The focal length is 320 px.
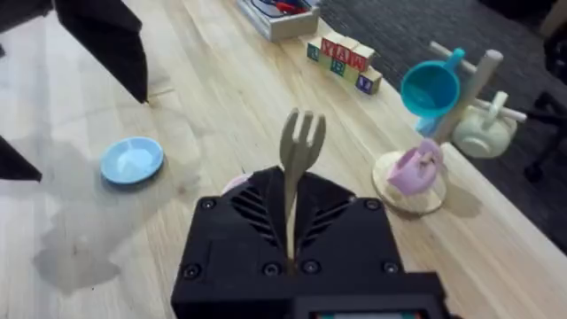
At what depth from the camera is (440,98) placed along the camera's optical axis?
1.123 ft

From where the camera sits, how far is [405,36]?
2378 mm

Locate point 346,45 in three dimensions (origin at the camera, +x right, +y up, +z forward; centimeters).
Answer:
(10.2, 18.7, 55.5)

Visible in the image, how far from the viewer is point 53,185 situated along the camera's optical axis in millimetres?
410

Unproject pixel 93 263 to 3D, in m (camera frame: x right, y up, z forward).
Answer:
(-0.211, -0.119, 0.352)

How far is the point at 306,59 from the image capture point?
62.3cm

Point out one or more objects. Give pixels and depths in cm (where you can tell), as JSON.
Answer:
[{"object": "blue mug", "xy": [429, 84], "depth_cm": 34.6}, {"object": "wooden fork", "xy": [299, 151]}, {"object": "pink mug", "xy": [412, 168], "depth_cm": 35.8}]

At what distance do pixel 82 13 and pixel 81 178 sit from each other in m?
0.240

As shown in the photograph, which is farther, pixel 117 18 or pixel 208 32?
pixel 208 32

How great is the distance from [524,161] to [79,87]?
1925 mm

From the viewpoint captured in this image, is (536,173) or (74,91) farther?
(536,173)

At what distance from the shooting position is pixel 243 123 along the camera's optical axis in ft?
1.649

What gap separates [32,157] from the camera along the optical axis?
43.6 cm

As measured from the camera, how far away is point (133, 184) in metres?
0.419

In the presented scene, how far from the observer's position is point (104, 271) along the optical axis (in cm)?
34.7

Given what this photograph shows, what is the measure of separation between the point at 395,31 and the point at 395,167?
2316mm

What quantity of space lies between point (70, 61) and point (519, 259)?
2.449 feet

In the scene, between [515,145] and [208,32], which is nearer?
[208,32]
